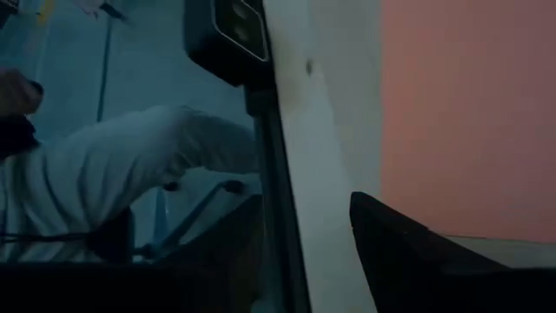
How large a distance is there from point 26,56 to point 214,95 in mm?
3171

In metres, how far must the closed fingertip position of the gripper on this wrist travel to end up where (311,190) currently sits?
0.040

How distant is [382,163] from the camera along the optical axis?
0.432 feet

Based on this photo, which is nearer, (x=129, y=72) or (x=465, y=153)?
(x=465, y=153)

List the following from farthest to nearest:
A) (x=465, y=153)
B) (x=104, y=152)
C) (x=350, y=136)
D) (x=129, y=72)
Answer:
1. (x=129, y=72)
2. (x=104, y=152)
3. (x=350, y=136)
4. (x=465, y=153)

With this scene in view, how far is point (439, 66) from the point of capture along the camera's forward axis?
0.128 m

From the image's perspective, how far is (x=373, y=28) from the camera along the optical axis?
0.153m

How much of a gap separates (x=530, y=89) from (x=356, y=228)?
8.7cm

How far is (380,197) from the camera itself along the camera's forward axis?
0.421 ft

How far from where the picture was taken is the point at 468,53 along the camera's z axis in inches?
4.83

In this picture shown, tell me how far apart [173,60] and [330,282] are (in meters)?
1.743

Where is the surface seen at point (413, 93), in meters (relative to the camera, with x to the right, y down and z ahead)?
(0.063, -0.030, 0.132)

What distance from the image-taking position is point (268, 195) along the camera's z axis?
0.158m

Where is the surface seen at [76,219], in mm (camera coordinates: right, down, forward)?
(-334, 103, 464)

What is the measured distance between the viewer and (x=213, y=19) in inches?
5.89

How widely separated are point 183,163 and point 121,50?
6.444 feet

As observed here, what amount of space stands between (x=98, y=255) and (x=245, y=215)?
52.8 centimetres

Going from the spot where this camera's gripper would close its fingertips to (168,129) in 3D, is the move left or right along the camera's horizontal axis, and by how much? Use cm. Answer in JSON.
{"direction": "left", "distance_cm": 20.7}

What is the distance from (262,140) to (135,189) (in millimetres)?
410

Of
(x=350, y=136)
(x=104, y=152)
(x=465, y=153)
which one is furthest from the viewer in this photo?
(x=104, y=152)

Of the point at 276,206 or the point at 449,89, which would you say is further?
the point at 276,206

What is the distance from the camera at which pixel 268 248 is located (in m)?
0.150

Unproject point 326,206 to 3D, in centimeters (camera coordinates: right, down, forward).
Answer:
(2.4, 2.5, 14.2)

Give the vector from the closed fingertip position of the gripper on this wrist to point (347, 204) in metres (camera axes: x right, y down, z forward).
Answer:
(0.023, 0.004, 0.027)

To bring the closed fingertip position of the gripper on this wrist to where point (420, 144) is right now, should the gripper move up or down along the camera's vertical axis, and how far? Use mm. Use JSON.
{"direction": "up", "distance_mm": 24}

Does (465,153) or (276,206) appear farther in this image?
(276,206)

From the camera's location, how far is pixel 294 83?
17.4 centimetres
